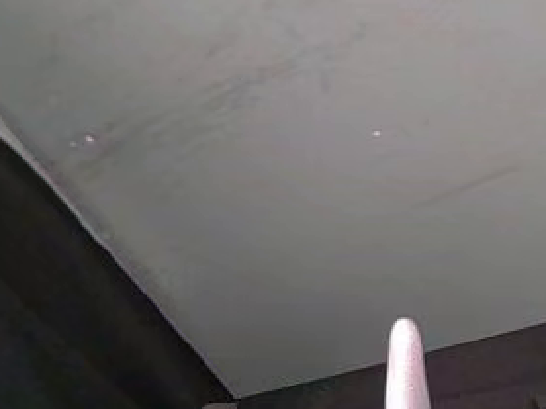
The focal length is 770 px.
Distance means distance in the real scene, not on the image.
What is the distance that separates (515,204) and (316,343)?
0.335 meters

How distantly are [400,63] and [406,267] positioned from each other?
24.5 centimetres

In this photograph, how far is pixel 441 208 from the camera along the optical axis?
783 millimetres

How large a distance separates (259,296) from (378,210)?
21.9cm

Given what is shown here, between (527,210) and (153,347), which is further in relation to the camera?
(153,347)

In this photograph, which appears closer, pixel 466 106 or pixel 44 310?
pixel 466 106

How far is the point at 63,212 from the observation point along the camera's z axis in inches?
37.40

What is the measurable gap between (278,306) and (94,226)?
0.253 meters

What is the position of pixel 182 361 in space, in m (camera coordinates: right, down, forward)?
(-0.113, 0.199, 1.018)

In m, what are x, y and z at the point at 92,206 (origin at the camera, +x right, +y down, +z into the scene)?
(-0.220, 0.001, 0.974)

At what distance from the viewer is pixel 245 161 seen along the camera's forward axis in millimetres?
842

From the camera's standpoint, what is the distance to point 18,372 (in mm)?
970

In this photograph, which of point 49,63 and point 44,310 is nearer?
point 49,63

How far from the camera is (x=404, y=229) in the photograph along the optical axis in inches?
32.10

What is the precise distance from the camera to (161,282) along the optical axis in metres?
1.010

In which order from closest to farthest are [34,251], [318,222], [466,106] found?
[466,106], [318,222], [34,251]

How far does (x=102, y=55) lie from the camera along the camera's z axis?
83.1 centimetres

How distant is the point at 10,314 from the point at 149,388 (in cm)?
19.5

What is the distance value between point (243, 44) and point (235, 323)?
1.296 ft

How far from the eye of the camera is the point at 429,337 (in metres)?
0.893

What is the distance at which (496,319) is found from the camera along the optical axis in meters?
0.844

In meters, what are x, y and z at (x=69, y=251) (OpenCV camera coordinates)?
(-0.241, 0.055, 0.950)

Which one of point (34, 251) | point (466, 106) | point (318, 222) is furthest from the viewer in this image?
point (34, 251)
